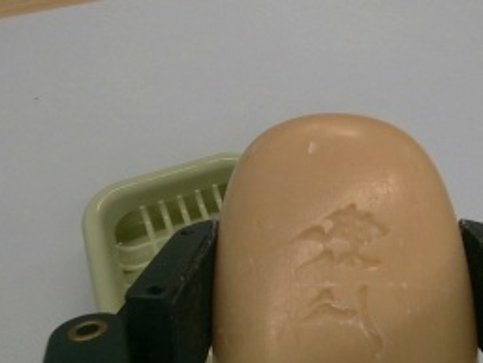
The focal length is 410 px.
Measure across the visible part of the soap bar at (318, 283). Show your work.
Actual span ≈ 5.4 cm
Edges: (215, 283), (468, 283)
Span in the image = 468 - 215 = 253 px
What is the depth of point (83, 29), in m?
0.282
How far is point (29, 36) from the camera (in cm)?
27.4
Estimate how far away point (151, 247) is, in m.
0.188
